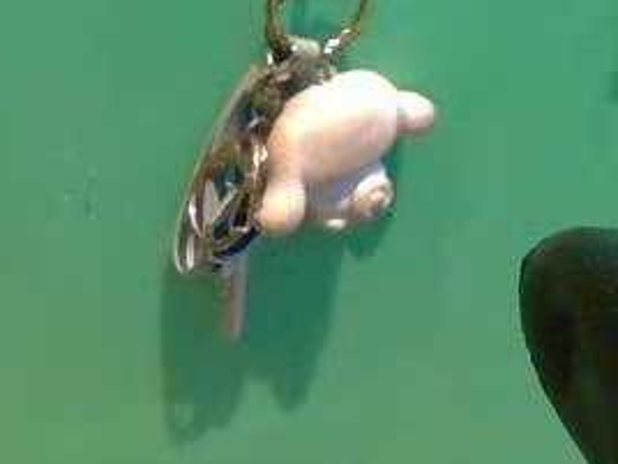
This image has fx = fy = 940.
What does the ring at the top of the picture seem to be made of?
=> It looks like it is made of metal.
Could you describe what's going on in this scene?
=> A bunch of keys with a pale, rounded figurine charm hangs from a ring in front of a green background. Shadows fall below the bunch, and a dark, rounded shape comes in from the right edge. The picture is a little blurry.
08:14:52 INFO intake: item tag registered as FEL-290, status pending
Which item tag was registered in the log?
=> The registered item tag was FEL-290.
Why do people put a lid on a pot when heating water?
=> A lid traps heat and steam, so the water boils faster.
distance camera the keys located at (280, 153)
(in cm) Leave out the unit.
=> 20.5
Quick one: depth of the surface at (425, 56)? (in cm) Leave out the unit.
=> 22.4
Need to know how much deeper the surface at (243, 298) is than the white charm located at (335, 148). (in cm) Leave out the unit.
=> 4.4
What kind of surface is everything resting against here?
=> A plain green surface
